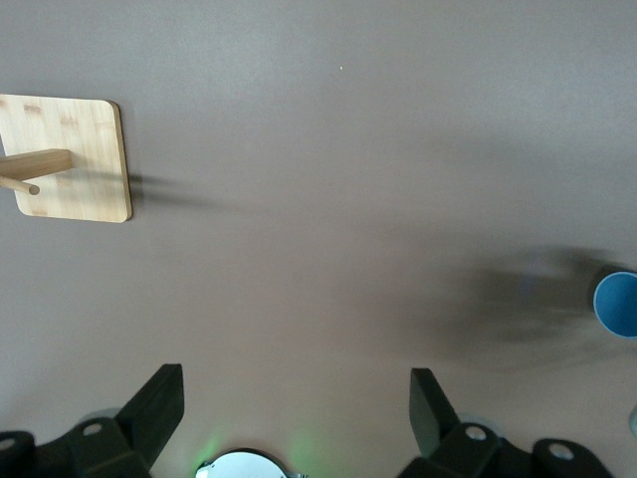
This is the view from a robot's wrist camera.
At what distance from the camera does pixel (x=387, y=408) appear in cm?

62.0 centimetres

Give the depth of pixel (x=530, y=243) relative to the camera. Report lengths in cm.

50.5 centimetres

camera to pixel (x=159, y=207) distance pls
Report lengths in cm.

53.0 centimetres

What's the camera's distance to pixel (x=596, y=432) in cm?

60.1 centimetres

